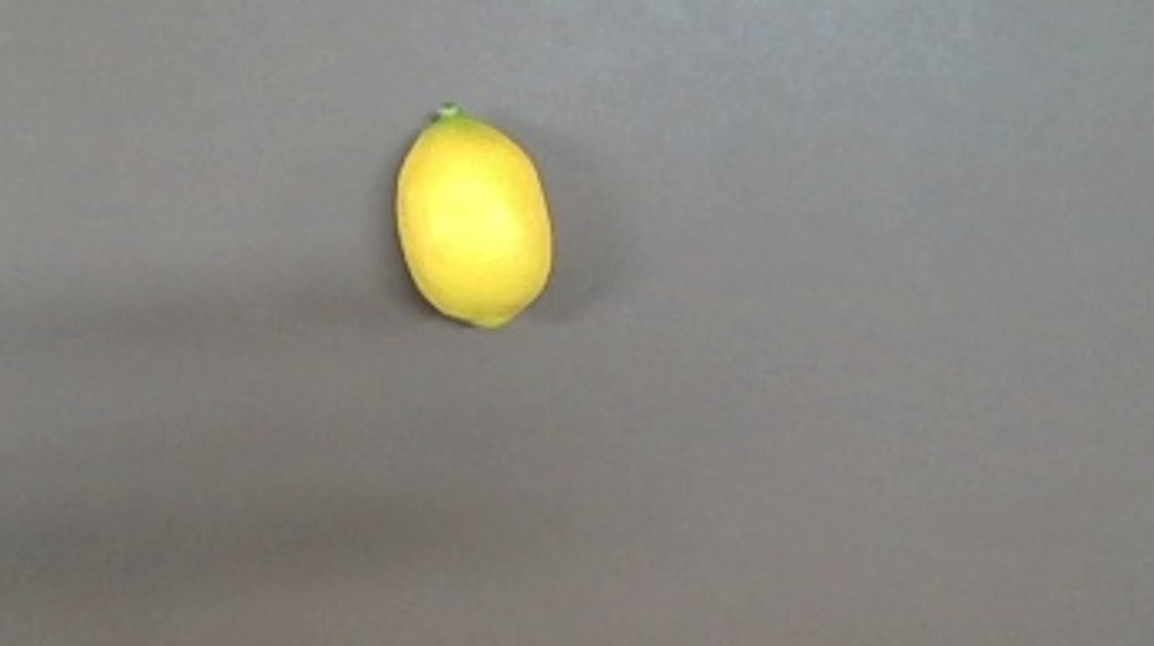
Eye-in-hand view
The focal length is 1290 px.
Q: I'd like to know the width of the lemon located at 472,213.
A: 0.061 m
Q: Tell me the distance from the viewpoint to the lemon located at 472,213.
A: 0.514 m
